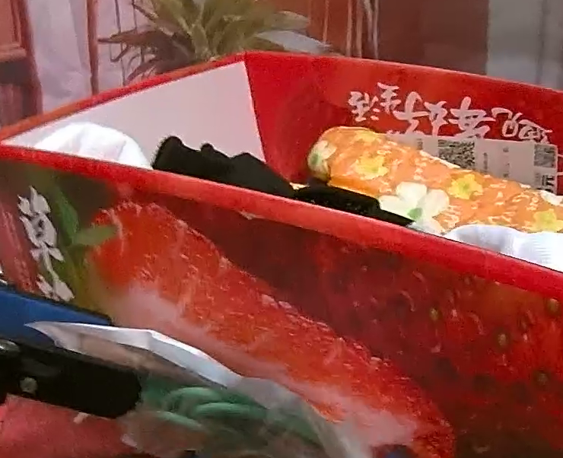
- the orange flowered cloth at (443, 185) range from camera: 30 cm
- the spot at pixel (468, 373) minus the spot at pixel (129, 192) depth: -5 cm
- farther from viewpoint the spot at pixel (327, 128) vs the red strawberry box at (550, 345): the spot at pixel (327, 128)
